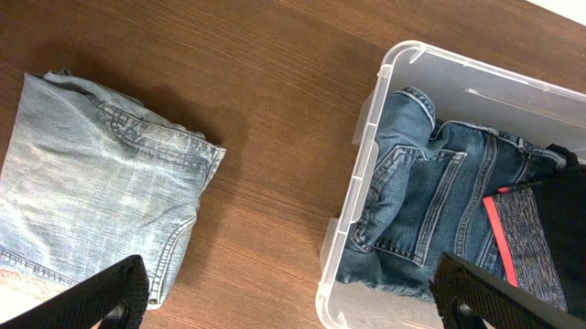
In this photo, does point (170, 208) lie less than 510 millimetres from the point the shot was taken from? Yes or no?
Yes
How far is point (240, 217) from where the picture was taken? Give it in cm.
39.0
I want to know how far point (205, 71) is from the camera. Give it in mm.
396
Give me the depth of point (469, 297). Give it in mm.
78
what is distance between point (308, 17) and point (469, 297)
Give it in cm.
41.0
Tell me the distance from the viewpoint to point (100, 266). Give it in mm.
333
